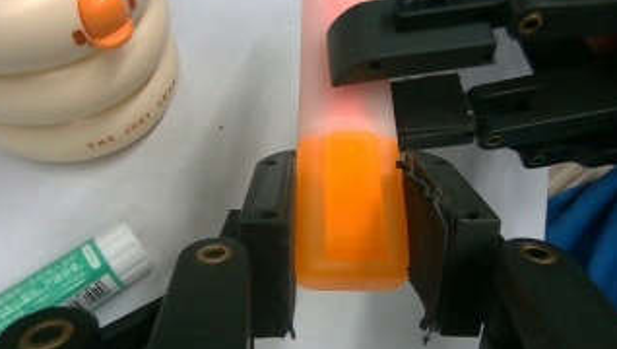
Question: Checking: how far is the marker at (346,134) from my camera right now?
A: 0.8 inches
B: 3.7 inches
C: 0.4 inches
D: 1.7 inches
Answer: B

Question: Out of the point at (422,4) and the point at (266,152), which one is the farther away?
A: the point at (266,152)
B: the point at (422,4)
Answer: A

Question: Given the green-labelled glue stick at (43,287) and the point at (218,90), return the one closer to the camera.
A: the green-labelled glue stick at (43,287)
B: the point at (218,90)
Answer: A

